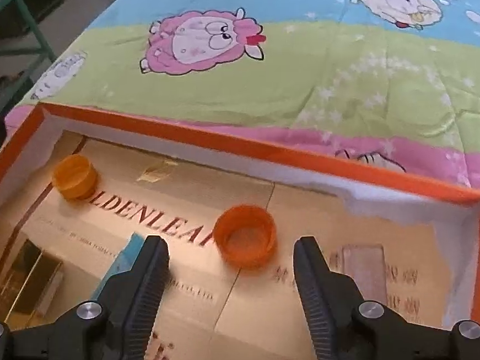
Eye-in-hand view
Q: Looking at the front of a transparency of this image, is the yellow-orange plastic bottle cap located at x=74, y=176 on the right or left of the deeper orange plastic bottle cap located at x=245, y=235?
A: left
Q: Would a small pan to the left move the gold mirrored rectangular case located at x=33, y=284 closer to the edge of the picture?
A: no
Q: Swinging the camera right or left: which one points it more at the yellow-orange plastic bottle cap located at x=74, y=176?
A: left
